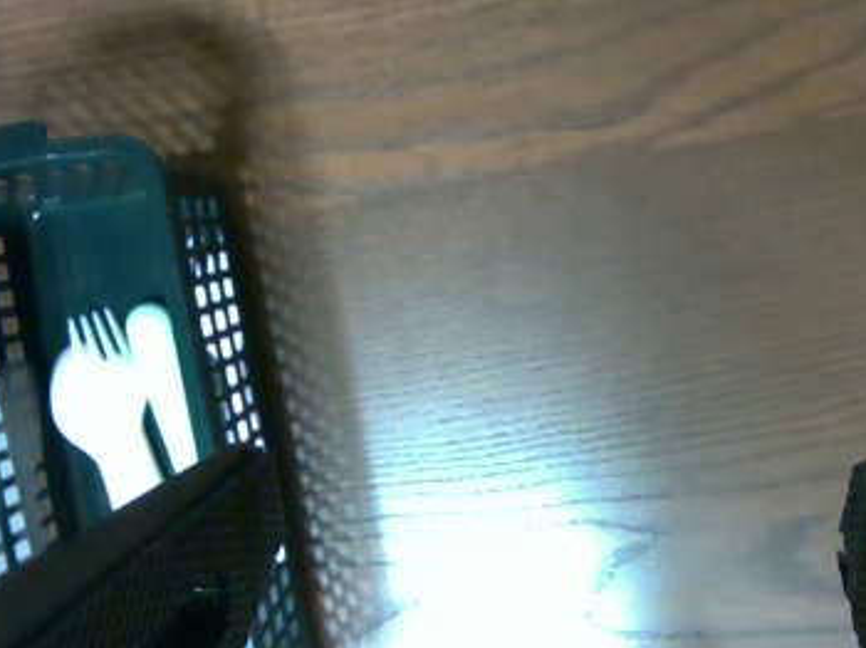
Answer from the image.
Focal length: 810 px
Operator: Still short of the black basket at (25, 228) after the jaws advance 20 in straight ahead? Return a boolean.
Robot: False
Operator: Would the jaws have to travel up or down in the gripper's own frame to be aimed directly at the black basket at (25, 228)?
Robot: The gripper should go down.
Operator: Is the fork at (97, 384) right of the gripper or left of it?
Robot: Left, judging by the image.
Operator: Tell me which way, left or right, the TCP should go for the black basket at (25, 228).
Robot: It's left for the black basket at (25, 228).
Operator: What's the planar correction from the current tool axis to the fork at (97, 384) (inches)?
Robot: It's 8.5 in left and 6.0 in down in the gripper's frame.
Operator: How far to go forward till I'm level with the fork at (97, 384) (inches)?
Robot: 9.2 in.
